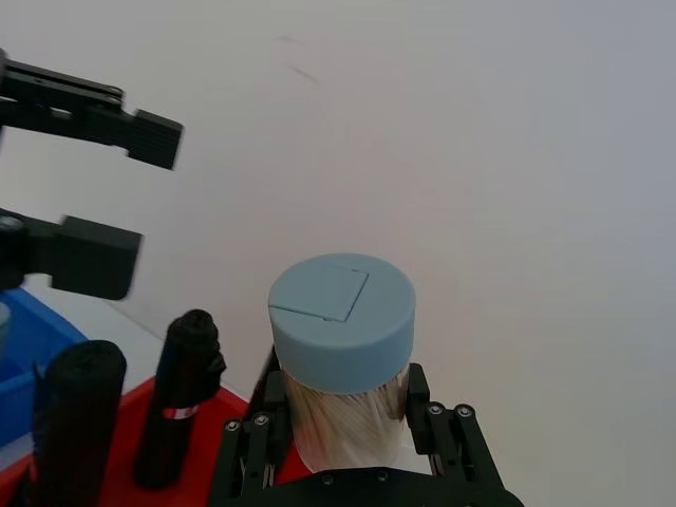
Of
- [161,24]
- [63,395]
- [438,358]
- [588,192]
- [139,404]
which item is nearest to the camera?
[63,395]

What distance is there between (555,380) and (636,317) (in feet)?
0.27

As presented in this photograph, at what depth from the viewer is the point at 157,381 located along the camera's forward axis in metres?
0.31

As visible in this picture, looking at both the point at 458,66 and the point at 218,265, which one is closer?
the point at 458,66

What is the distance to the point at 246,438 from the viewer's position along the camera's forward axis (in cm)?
13.5

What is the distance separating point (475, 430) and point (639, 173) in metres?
0.28

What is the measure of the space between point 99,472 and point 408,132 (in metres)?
0.34

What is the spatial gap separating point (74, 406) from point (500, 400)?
0.33 m

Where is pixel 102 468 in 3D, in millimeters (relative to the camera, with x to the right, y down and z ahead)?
(-143, 132, 253)

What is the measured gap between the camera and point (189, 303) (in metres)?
0.49

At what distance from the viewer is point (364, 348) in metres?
0.12

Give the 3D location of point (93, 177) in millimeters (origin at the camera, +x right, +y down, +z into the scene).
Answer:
(-299, -94, 509)

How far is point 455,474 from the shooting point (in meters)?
0.12

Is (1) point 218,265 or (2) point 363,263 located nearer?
(2) point 363,263

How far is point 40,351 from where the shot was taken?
1.256ft

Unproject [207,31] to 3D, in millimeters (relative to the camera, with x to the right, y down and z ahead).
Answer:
(-129, -225, 416)

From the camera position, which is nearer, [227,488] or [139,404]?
[227,488]

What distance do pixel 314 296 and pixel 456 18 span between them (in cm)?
30.2

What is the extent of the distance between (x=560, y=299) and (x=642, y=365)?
80 mm

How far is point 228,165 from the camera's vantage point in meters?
0.44

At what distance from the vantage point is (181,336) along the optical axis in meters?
0.29

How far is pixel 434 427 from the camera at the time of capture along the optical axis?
13.1 cm

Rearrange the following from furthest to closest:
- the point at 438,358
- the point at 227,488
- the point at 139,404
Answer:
the point at 438,358 → the point at 139,404 → the point at 227,488
